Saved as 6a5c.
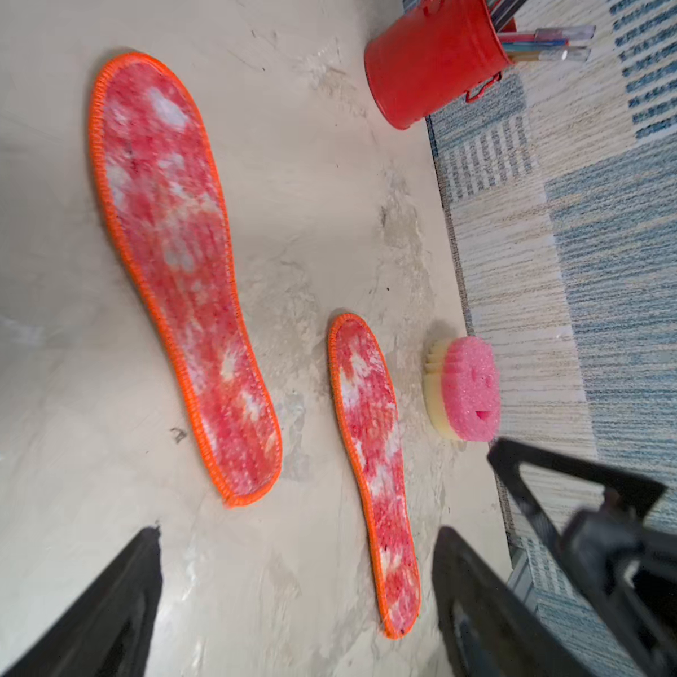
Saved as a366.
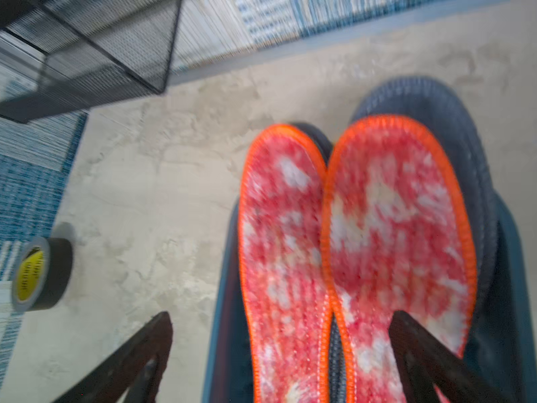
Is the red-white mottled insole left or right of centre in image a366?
Right
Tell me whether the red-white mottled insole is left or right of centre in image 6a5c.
Left
